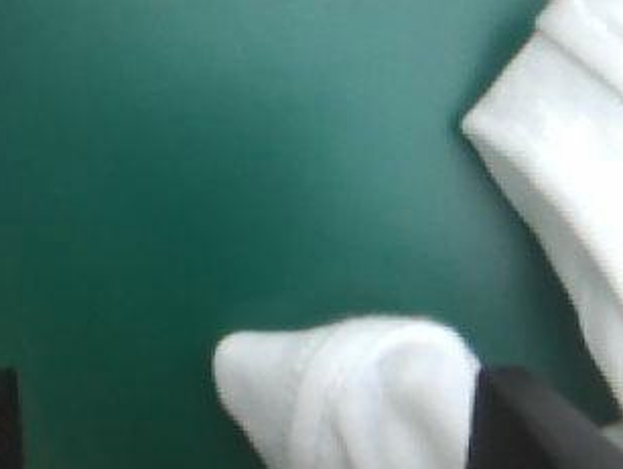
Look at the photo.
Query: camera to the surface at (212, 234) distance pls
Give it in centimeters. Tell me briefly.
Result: Roughly 16 centimetres from the viewpoint.
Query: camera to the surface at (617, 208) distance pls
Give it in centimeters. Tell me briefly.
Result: Roughly 15 centimetres from the viewpoint.
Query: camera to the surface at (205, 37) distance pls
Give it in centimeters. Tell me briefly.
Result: Roughly 16 centimetres from the viewpoint.
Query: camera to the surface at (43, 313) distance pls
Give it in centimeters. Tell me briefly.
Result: Roughly 16 centimetres from the viewpoint.
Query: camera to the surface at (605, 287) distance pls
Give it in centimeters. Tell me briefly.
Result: Roughly 16 centimetres from the viewpoint.
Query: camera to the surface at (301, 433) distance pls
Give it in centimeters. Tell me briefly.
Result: Roughly 15 centimetres from the viewpoint.
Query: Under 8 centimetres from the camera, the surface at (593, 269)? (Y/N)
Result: N
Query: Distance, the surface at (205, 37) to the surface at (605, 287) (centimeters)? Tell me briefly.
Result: 7 centimetres or so.
